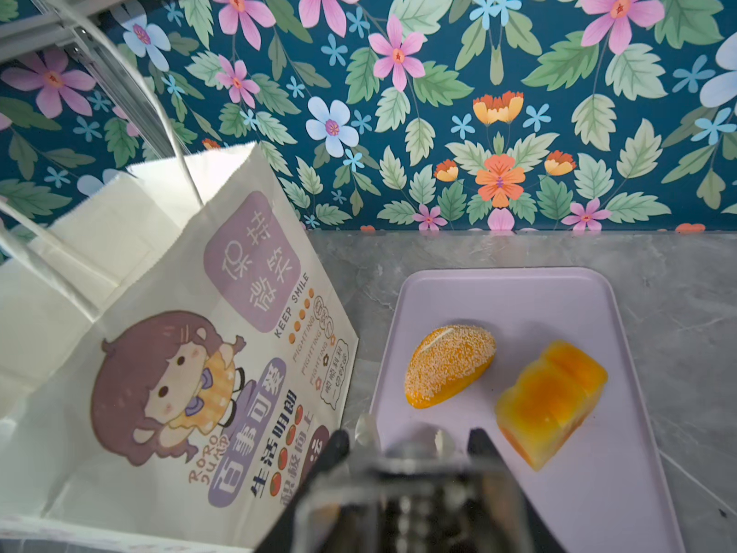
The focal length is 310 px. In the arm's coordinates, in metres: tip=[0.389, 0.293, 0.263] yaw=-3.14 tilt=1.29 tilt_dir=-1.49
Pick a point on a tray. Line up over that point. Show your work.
Tray: at (599, 498)
Where the gripper would land: (482, 549)
Error right in the picture ~ 0.103 m
Error up in the picture ~ 0.028 m
Picture right, in the arm's axes = (cos(yaw), sin(yaw)) = (cos(-3.14), sin(-3.14)) = (-1.000, -0.002)
Picture up, in the arm's axes = (-sin(yaw), cos(yaw)) = (0.002, -1.000)
Move = error right * picture right + error up * picture up = 0.103 * (-1.000, -0.002) + 0.028 * (0.002, -1.000) = (-0.103, -0.028) m
Goal = tip + move = (0.389, 0.293) + (-0.103, -0.028) = (0.286, 0.265) m
Length of the move = sqrt((-0.103)**2 + (-0.028)**2) = 0.107 m
Already lined up (within 0.02 m)? 0.107 >= 0.02, so no
